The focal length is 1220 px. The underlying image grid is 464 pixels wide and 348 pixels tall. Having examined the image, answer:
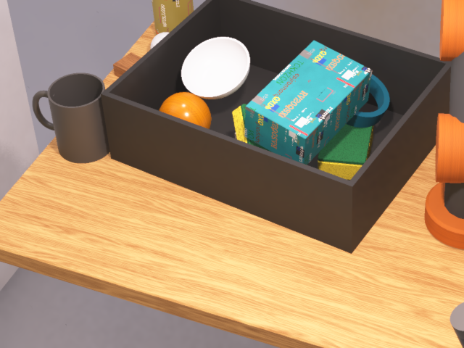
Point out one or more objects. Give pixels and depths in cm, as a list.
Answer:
- bowl (216,68): 181.3 cm
- box (307,103): 163.1 cm

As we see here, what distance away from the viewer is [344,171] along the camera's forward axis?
170.9 centimetres

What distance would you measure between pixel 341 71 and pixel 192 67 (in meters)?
0.25

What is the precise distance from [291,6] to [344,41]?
142.8cm

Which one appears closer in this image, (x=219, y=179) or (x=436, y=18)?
(x=219, y=179)

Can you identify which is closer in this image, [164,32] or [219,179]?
[219,179]

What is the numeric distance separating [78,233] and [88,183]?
10.4 centimetres

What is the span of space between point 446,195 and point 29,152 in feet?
3.62

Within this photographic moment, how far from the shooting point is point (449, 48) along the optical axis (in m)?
1.53

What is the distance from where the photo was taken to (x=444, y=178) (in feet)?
5.08

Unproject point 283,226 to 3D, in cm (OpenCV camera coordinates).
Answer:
(7.1, 7.2, 165.9)

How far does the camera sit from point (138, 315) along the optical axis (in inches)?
95.00

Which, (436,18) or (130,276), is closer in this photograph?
(130,276)

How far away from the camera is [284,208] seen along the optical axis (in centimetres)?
163.5

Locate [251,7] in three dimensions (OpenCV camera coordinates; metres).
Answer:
(0.029, -0.255, 1.863)

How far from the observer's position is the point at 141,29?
124.53 inches

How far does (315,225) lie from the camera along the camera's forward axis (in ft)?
5.32

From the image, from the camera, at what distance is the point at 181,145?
1.68 meters
